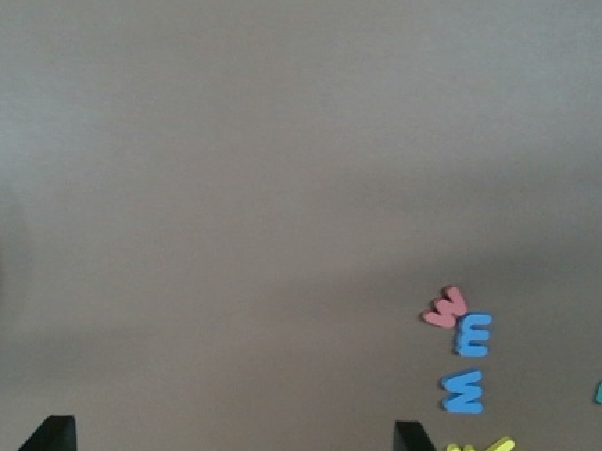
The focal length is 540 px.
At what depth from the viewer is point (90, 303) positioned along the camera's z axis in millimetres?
417

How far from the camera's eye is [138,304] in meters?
0.422

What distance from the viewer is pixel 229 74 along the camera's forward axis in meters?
0.404

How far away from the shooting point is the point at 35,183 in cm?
39.9

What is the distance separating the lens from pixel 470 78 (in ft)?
1.400

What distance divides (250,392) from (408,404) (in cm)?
13.6

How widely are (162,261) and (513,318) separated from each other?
29.6 centimetres

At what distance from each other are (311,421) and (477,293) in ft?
0.579

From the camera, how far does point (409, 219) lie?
43.8cm

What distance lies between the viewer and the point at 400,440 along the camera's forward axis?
14.3cm

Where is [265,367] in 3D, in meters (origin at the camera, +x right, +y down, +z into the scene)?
(-0.030, 0.118, 0.442)

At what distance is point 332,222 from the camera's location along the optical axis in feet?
1.412

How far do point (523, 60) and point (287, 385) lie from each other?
0.320 m

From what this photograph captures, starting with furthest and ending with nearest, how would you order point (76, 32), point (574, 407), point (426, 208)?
point (574, 407), point (426, 208), point (76, 32)

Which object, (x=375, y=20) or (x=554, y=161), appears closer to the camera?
(x=375, y=20)

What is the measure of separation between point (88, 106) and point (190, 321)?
0.184 m

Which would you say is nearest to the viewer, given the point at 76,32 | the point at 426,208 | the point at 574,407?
the point at 76,32

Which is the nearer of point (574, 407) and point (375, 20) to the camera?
point (375, 20)

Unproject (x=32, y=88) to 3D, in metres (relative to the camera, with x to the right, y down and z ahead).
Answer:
(-0.199, -0.102, 0.389)

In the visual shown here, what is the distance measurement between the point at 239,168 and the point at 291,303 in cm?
11.6

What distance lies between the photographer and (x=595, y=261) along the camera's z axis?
1.517ft

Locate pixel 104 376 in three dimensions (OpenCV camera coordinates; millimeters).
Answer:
(-161, 124, 427)

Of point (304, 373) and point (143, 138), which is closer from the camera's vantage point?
point (143, 138)
